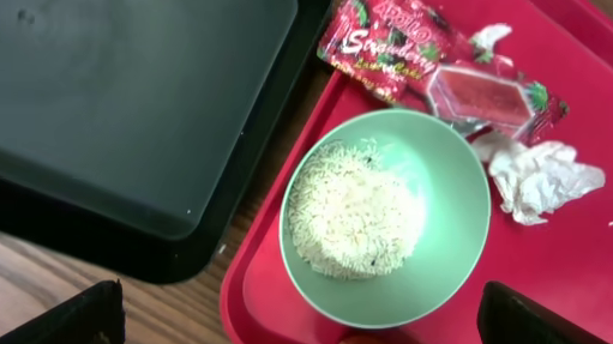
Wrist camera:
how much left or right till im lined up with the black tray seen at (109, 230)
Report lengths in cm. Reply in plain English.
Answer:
Measured sideways from the fingers, the position of the black tray seen at (109, 230) is 10.7 centimetres left.
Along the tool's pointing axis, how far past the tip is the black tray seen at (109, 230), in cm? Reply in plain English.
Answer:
Along where the gripper points, the separation between its tips and the black tray seen at (109, 230) is 10.4 centimetres.
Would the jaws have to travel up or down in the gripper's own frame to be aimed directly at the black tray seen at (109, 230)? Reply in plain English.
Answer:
For pointing at the black tray seen at (109, 230), the required vertical shift in the tool frame is down.
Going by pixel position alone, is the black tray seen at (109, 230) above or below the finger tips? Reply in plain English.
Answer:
In the picture, the black tray seen at (109, 230) is above the finger tips.
